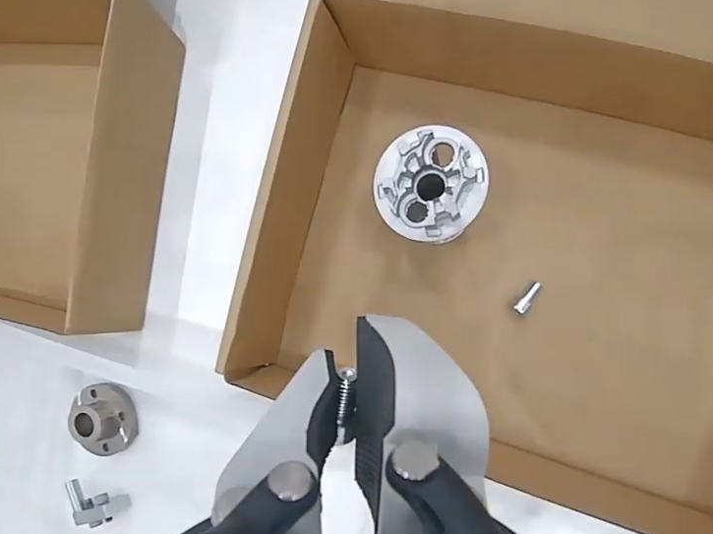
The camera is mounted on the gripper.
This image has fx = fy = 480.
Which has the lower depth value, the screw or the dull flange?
the screw
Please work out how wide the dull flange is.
5.0 centimeters
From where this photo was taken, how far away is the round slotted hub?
25.0 centimeters
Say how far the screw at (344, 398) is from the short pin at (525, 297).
20.1 centimeters
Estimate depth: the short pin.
28.7 centimeters
